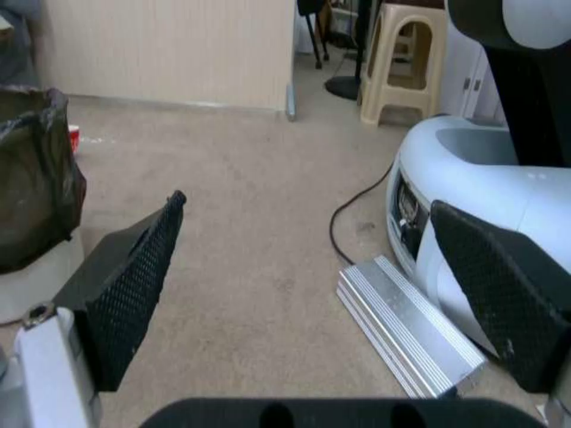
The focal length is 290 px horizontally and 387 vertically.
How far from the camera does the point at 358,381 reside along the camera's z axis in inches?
18.57

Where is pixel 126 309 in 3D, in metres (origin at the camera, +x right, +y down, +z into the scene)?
(-0.043, 0.019, 0.078)

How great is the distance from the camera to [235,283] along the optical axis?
2.008 feet

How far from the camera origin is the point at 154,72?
1392 mm

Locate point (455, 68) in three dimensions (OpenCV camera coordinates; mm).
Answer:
(893, -580, 1540)

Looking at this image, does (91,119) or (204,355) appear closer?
(204,355)

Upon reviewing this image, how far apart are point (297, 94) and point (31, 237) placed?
1495 mm

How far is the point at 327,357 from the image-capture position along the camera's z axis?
0.501 metres

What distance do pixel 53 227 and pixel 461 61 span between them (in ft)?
5.774

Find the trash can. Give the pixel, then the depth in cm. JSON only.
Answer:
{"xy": [33, 178], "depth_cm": 45.3}

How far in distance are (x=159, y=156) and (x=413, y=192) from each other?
0.837 m

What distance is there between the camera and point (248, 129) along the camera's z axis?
127.2 cm

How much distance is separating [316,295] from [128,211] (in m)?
0.529

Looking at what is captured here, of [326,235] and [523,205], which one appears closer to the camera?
[523,205]

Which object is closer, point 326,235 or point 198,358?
point 198,358

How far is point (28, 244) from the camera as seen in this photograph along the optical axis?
470mm

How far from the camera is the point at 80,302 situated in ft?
0.219

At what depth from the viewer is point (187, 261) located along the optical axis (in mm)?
652
